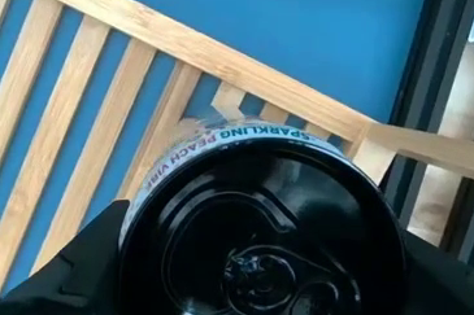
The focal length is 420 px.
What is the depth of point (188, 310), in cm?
7.8
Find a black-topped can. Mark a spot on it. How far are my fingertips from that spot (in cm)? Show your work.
Where the fingertips would meet: at (260, 235), depth ≈ 10.9 cm
Black-topped can: at (262, 267), depth ≈ 7.7 cm
Ahead = object depth − fingertip depth = 7.7 − 10.9 = -3.2 cm
Right of the fingertips ≈ -0.2 cm
Down from the fingertips ≈ 0.1 cm
Distance = √(ahead² + right² + down²) = √((-3.2)² + (-0.2)² + 0.1²) = 3.2 cm
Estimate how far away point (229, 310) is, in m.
0.078
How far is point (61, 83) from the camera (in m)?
0.224
